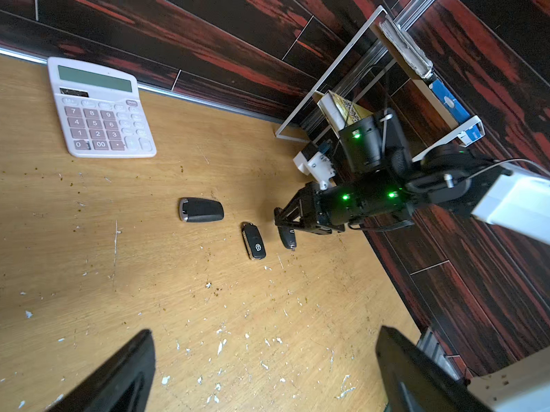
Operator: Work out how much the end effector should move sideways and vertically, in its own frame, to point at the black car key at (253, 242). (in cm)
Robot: left by 1.7, down by 15.7
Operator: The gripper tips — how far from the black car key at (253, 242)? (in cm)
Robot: 33.1
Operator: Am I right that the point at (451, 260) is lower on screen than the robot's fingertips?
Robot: no
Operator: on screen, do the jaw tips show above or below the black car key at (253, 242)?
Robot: below
